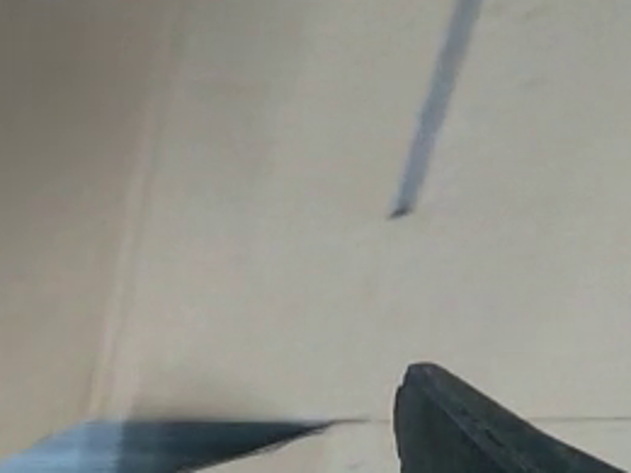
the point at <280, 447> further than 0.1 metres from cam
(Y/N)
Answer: Y
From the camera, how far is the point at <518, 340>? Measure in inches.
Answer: 10.4 inches
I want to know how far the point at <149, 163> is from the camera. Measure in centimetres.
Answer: 20.1 centimetres
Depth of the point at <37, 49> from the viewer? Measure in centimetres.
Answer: 18.1 centimetres
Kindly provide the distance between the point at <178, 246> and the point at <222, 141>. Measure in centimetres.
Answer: 2.6 centimetres
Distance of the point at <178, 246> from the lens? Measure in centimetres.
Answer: 21.3 centimetres
